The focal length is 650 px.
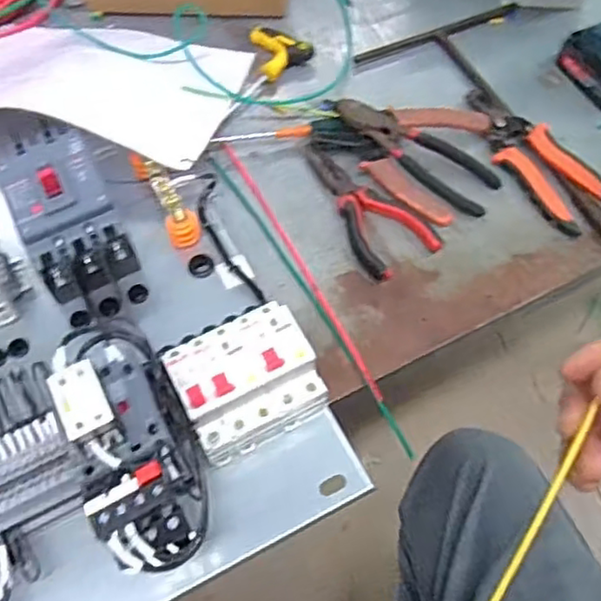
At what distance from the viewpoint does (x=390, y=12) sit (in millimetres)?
697

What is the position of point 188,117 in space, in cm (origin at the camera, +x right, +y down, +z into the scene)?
(-10.5, -17.2, 60.5)

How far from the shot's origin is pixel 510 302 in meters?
0.530

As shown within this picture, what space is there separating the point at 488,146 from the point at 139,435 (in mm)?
412

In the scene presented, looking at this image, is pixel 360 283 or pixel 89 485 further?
pixel 360 283

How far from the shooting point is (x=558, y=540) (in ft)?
1.903

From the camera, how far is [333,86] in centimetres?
65.2

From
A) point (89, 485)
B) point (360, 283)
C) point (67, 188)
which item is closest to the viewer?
point (89, 485)

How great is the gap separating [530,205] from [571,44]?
18.8 centimetres

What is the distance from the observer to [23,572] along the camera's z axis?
41.4 cm

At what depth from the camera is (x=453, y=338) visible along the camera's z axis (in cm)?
52.2

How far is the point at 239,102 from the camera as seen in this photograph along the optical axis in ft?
2.040

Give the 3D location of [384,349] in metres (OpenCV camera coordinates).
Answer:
(0.064, 0.037, 0.509)

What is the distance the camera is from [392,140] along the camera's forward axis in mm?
575

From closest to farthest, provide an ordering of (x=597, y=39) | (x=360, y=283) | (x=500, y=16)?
(x=360, y=283) → (x=597, y=39) → (x=500, y=16)

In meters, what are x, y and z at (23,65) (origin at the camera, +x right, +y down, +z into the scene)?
(-0.265, -0.225, 0.607)

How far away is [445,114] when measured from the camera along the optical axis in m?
0.595

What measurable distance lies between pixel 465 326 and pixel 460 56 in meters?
0.307

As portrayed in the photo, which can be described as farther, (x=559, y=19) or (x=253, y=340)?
(x=559, y=19)

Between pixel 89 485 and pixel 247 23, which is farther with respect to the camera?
pixel 247 23

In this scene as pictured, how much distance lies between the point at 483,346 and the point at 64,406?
0.945 m

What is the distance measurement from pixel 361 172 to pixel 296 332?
0.209m

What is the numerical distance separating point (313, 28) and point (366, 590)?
0.786 metres
